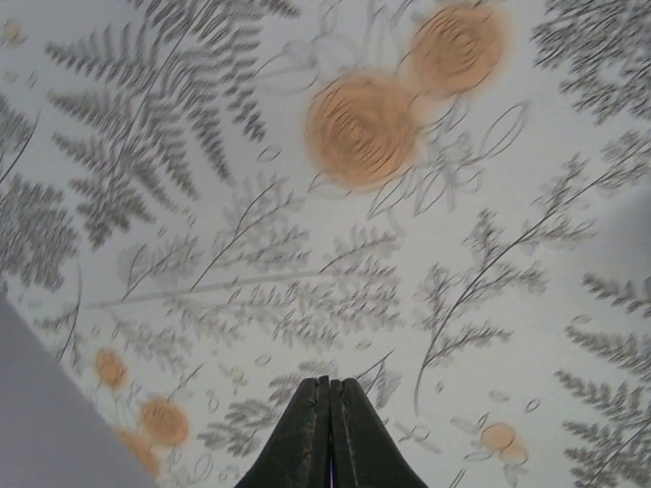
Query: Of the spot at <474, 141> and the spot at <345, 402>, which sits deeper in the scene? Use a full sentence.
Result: Of the spot at <474, 141> and the spot at <345, 402>, the camera is farther from the spot at <474, 141>.
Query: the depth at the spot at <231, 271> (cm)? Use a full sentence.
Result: Looking through the camera, the spot at <231, 271> is about 18.8 cm away.
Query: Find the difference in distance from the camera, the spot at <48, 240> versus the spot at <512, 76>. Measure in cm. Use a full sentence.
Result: The difference in camera distance, the spot at <48, 240> minus the spot at <512, 76>, is 7.4 cm.
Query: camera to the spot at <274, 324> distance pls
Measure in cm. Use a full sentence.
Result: The spot at <274, 324> appears at a camera distance of 18.9 cm.
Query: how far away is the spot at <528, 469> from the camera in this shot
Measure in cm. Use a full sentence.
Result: The distance between the camera and the spot at <528, 469> comes out to 17.3 cm.
